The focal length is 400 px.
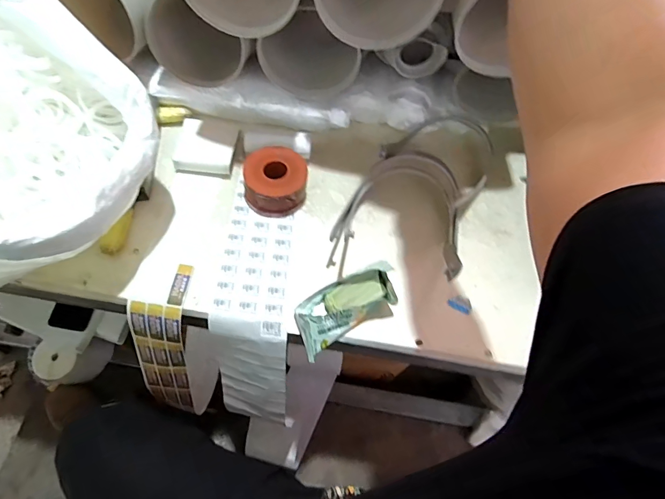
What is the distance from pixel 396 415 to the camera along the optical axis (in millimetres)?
921

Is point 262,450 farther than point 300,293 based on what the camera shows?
Yes

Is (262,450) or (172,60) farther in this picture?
(262,450)

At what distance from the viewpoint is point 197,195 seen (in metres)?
0.62

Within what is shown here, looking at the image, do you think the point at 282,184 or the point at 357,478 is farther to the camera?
the point at 357,478

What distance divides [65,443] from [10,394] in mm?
706

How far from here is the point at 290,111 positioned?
2.276 feet

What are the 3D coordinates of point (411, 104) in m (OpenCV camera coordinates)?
(0.133, -0.252, 0.718)

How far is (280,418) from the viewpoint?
2.088 feet

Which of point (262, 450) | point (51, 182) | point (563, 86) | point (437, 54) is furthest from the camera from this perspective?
point (262, 450)

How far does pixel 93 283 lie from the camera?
1.733 feet

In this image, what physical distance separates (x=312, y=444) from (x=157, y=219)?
617 mm

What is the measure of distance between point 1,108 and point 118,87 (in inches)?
6.02

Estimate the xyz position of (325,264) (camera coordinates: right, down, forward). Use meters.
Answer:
(-0.012, 0.022, 0.596)

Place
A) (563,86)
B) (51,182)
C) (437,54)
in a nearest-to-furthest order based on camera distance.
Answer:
(563,86) < (51,182) < (437,54)

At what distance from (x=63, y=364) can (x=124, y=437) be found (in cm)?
43.9

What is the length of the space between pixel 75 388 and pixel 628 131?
103.9cm

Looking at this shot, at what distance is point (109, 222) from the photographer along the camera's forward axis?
0.46 m

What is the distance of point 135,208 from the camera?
58.9 cm

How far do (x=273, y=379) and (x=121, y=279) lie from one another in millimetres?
259

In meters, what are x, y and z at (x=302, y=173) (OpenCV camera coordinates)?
(-0.049, -0.117, 0.615)

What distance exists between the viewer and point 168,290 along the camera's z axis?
53.3 cm

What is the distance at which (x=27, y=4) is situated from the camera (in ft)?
1.57
